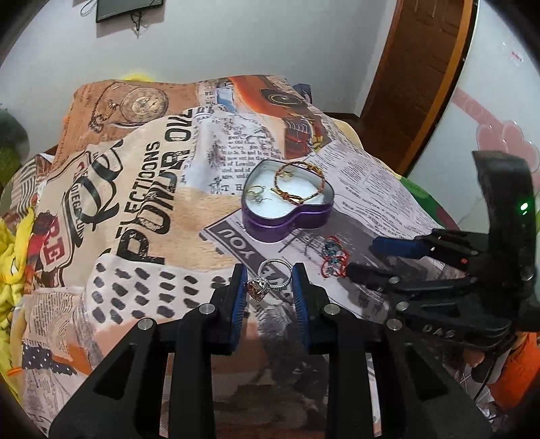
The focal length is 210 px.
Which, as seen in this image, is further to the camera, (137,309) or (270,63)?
(270,63)

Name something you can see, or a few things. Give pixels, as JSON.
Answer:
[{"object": "wooden door", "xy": [419, 68]}, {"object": "silver ring", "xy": [272, 279]}]

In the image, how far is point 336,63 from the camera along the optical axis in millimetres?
1382

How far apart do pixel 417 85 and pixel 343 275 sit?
196.2 centimetres

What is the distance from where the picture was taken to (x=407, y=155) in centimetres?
102.1

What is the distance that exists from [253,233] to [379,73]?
7.174ft

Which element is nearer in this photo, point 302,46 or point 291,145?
point 291,145

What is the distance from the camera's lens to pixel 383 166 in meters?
0.34

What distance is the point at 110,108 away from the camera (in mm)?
335

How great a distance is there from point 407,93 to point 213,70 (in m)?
1.62

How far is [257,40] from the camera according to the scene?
3.280ft

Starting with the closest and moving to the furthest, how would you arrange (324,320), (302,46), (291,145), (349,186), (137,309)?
(324,320)
(137,309)
(349,186)
(291,145)
(302,46)

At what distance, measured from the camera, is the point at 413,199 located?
28.7 centimetres

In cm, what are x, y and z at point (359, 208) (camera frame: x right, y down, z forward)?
(11.5, -1.2, 25.2)

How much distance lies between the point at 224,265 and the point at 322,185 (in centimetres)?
13.4

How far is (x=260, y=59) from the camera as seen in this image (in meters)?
1.13

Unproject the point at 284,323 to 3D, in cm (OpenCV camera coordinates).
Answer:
(1.0, 7.7, 13.7)

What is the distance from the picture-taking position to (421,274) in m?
0.18
